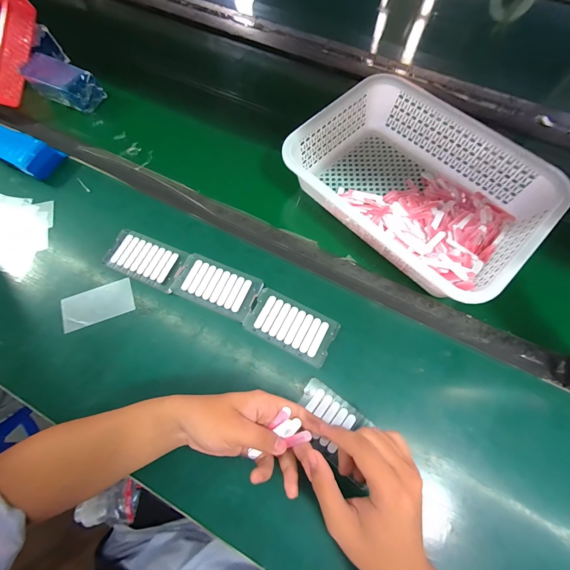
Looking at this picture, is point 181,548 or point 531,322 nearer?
point 181,548

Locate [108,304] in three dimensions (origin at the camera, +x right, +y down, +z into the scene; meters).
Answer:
(-0.261, 0.028, 0.427)

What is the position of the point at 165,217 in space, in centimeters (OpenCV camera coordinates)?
(-20.1, -11.3, 48.7)

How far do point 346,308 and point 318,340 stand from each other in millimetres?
66

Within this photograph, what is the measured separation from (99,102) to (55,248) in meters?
0.33

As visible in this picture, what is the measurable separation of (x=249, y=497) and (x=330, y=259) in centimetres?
33.1

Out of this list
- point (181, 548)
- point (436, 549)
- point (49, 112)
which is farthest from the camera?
point (49, 112)

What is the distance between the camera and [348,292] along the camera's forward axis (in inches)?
17.12

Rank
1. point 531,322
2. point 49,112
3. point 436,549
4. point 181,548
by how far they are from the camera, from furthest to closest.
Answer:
point 49,112, point 531,322, point 181,548, point 436,549

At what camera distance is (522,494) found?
0.34 m

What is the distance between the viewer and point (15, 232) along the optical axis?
0.48 meters

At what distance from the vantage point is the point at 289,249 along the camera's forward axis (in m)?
0.46

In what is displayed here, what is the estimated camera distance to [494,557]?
31.9 centimetres

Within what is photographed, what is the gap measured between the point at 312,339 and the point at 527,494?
31.3 centimetres

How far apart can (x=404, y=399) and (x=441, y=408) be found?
1.85 inches

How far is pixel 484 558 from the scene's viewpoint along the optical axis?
0.32 metres

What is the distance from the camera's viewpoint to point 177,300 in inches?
16.98

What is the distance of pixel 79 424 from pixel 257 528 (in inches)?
9.36

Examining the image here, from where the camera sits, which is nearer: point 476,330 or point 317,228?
point 476,330

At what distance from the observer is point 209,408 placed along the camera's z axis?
305mm

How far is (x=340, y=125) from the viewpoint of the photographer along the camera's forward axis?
50.3 cm

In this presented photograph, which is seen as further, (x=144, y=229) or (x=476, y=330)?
(x=144, y=229)

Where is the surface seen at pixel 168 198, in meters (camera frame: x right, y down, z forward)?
(-0.194, -0.145, 0.484)
